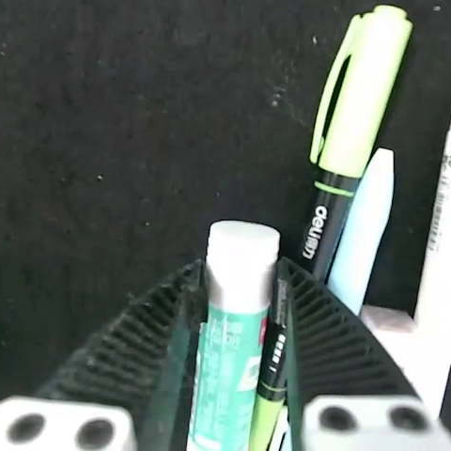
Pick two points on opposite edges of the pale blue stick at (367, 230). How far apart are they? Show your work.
Real size: about 1.1 cm
Edges: (346, 224), (381, 235)
Size in pixels = sqrt((381 - 346)^2 + (235 - 224)^2) = 37 px
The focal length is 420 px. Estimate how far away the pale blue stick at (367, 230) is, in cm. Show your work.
Distance from the camera = focal length * real size / size in pixels = 420 * 1.1 / 37 = 12.5 cm
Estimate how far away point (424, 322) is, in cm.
13.4
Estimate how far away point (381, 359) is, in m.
0.093
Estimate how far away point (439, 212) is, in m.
0.126
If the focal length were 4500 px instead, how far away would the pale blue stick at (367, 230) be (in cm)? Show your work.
Distance from the camera = focal length * real size / size in pixels = 4500 * 1.1 / 37 = 133.8 cm
